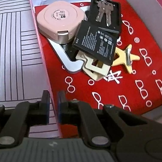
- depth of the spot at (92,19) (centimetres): 25.5
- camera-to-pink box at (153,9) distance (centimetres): 23.7
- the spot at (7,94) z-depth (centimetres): 23.8
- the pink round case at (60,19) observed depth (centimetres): 24.1
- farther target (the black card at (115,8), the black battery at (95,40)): black card
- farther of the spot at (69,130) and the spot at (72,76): spot at (72,76)
